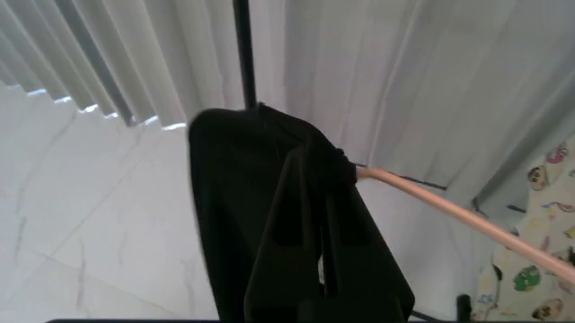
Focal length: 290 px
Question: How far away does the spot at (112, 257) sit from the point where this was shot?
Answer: 118 centimetres from the camera.

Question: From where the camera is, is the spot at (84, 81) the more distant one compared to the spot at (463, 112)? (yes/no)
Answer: Yes.

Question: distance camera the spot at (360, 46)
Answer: The depth is 109 centimetres.

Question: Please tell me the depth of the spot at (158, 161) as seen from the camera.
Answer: Around 150 centimetres.

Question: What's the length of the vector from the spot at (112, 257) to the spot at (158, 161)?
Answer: Straight line: 51 centimetres.

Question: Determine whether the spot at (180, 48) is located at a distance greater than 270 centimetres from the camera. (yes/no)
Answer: No.

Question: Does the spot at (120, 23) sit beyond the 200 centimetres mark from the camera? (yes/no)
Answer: No.

